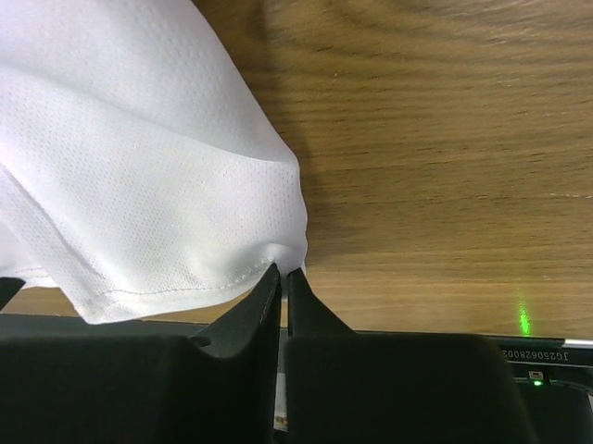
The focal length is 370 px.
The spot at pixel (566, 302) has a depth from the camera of 15.5 centimetres.
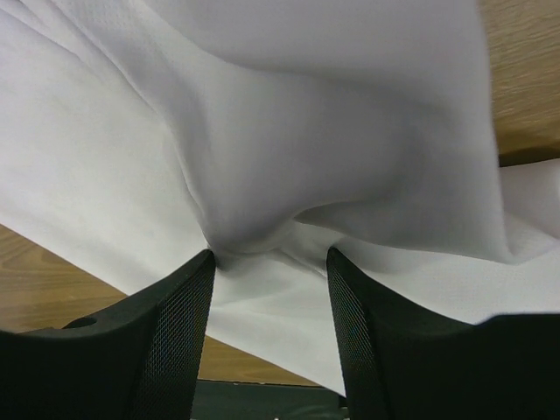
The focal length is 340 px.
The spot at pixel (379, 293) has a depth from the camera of 9.4 centimetres.
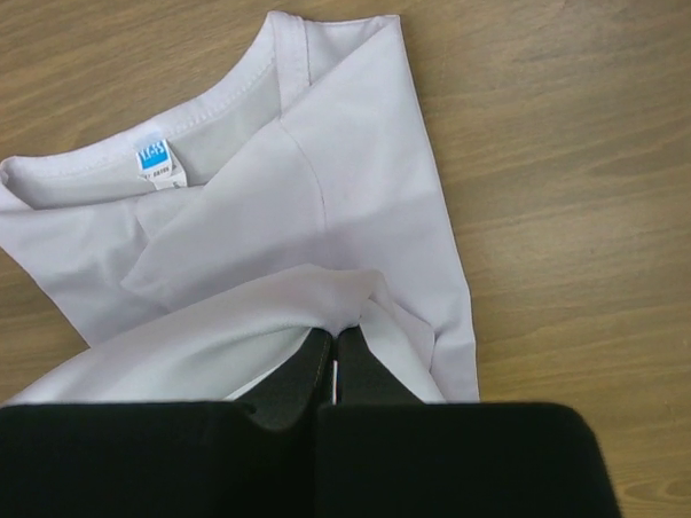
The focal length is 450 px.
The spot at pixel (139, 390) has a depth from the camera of 16.6 centimetres.
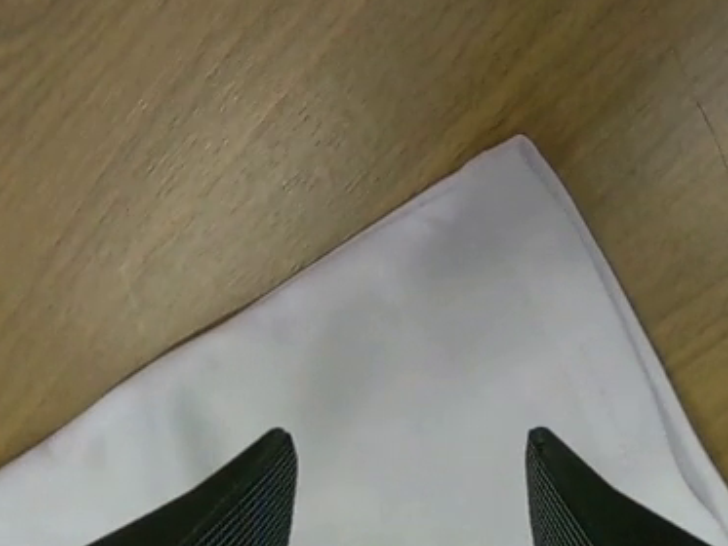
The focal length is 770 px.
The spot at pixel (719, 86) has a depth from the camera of 15.9 centimetres.
